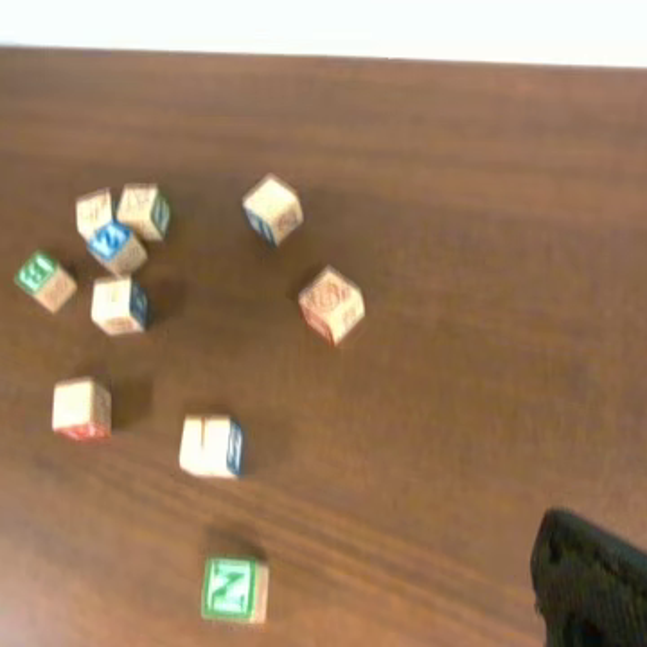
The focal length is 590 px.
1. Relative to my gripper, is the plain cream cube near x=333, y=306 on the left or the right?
Right.
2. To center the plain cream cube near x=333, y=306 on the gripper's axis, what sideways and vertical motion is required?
5.2 centimeters to the right; 7.8 centimeters down.
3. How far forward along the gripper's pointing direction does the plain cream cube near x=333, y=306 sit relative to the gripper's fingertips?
28.0 centimeters.
